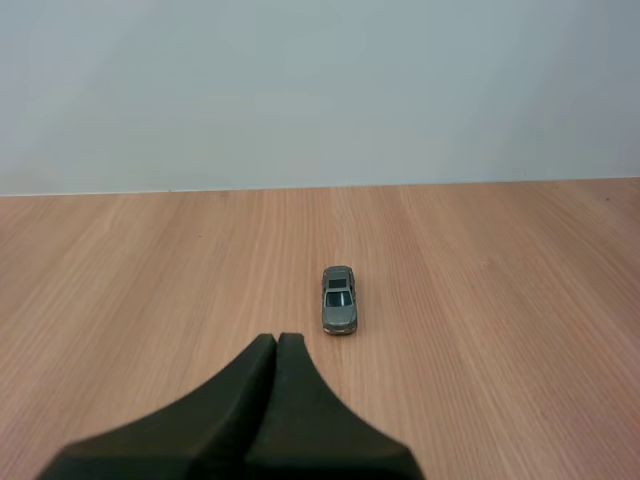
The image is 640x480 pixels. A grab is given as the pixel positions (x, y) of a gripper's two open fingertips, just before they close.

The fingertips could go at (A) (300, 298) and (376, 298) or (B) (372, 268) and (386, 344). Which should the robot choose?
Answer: A

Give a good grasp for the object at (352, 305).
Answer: [[309, 305], [368, 304]]

